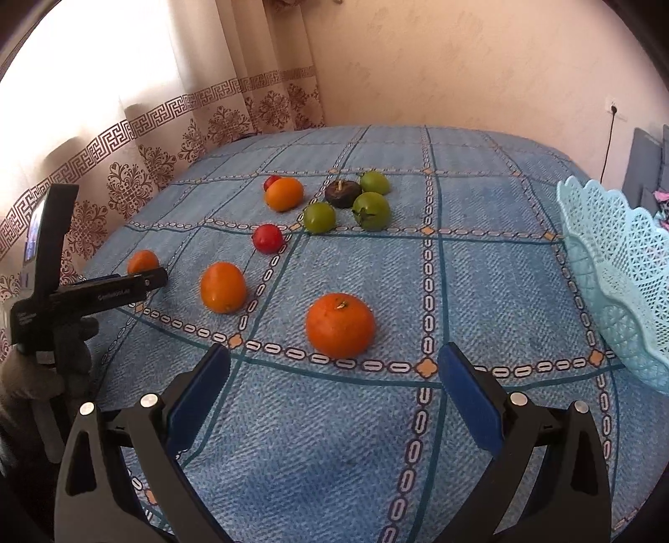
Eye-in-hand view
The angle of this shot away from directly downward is 46 deg.
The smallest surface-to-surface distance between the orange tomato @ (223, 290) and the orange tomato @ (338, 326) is 2.3 inches.
